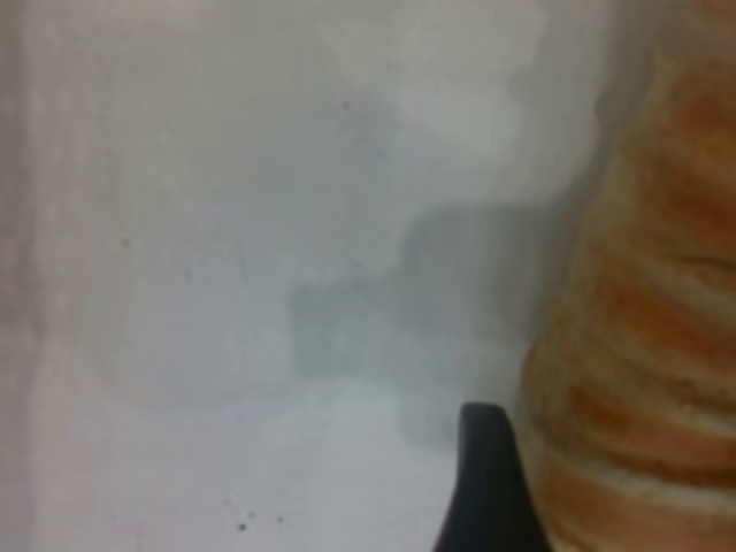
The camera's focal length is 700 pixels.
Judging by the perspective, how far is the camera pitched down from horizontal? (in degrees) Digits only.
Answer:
66
